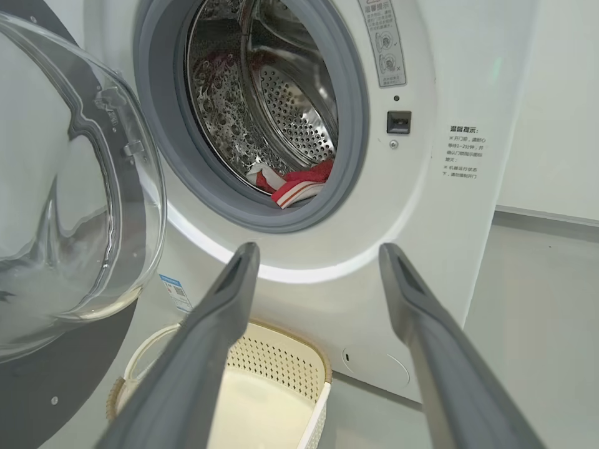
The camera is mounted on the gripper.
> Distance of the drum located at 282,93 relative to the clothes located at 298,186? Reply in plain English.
distance from the clothes located at 298,186 to the drum located at 282,93 is roughly 37.9cm
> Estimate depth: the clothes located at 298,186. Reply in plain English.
The camera is separated from the clothes located at 298,186 by 48.3cm.
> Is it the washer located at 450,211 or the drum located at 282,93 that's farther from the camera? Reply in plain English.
Of the pair the washer located at 450,211 and the drum located at 282,93, the one farther out is the drum.
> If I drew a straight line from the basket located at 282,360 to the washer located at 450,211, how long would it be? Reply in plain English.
The real-world distance between the basket located at 282,360 and the washer located at 450,211 is approximately 38.5cm.
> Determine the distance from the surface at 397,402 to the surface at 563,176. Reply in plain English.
As the crow flies, the surface at 397,402 to the surface at 563,176 is 70.5cm.
